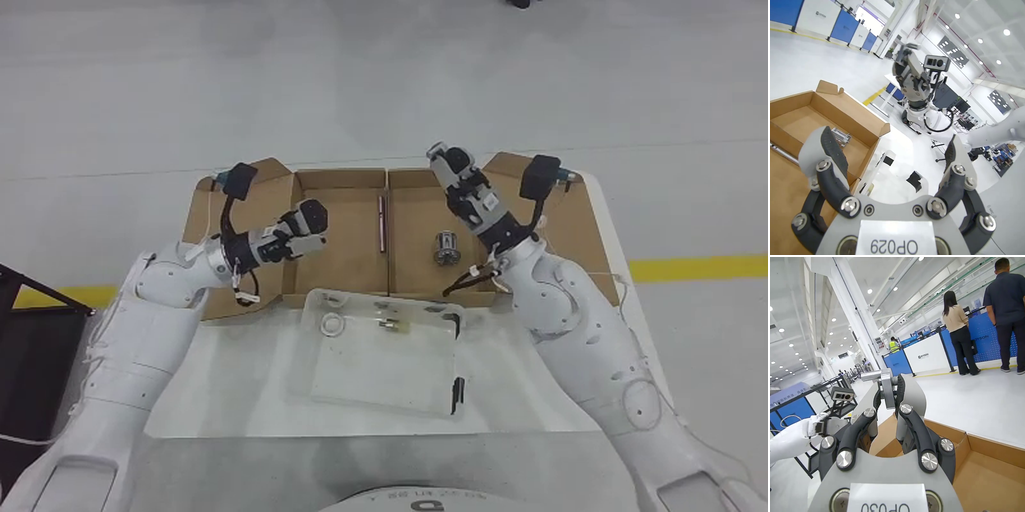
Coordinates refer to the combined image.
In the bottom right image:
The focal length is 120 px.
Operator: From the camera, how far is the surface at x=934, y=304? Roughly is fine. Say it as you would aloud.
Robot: five hundred sixteen centimetres
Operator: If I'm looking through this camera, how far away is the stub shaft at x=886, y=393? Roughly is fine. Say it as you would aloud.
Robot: twelve centimetres
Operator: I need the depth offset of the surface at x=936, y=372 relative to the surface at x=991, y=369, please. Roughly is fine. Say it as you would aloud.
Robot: one hundred thirty-nine centimetres
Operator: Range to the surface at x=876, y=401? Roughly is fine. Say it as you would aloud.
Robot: eleven centimetres
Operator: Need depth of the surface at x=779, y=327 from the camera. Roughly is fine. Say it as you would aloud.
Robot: three hundred seventy-two centimetres
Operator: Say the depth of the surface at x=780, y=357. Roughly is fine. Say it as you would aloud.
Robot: four hundred eighty-five centimetres
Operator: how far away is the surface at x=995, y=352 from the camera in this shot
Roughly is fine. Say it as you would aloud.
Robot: two hundred thirty-four centimetres
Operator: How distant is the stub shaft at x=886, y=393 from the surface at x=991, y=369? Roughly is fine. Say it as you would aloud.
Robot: two hundred ninety-three centimetres
